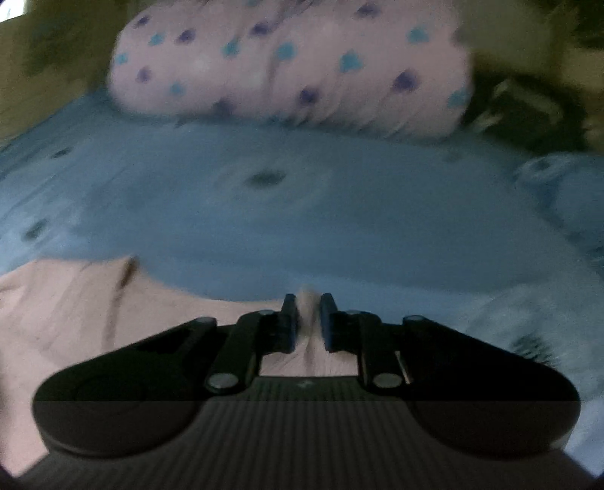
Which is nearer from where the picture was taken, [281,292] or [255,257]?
[281,292]

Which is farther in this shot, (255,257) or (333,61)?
(333,61)

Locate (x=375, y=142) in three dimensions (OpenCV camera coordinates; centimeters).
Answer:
(13.5, -17.3, 51.3)

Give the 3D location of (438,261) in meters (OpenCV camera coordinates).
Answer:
(0.131, 0.029, 0.254)

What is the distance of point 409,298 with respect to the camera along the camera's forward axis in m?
0.20

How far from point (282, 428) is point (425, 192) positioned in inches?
15.04

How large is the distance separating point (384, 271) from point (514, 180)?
1.308 ft

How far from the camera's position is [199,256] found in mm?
241

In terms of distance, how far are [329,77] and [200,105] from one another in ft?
0.95

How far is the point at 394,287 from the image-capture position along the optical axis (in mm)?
211

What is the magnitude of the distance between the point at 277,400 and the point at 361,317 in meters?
0.05

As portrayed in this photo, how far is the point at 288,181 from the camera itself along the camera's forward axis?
38.3cm

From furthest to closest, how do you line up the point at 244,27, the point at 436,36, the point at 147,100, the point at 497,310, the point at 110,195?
the point at 147,100 → the point at 244,27 → the point at 436,36 → the point at 110,195 → the point at 497,310

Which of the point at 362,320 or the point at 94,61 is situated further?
the point at 94,61

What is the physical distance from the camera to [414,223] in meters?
0.31

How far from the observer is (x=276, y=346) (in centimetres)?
9.5

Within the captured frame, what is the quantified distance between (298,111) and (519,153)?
58.3 cm

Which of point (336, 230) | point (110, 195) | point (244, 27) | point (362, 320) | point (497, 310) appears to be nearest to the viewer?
point (362, 320)

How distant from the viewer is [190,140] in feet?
1.63

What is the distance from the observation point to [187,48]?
46.0 cm

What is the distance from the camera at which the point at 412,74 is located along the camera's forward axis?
0.41 metres

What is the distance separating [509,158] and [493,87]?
32.9cm

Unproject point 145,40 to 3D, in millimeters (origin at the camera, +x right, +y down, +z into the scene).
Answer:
(-376, -450, 461)
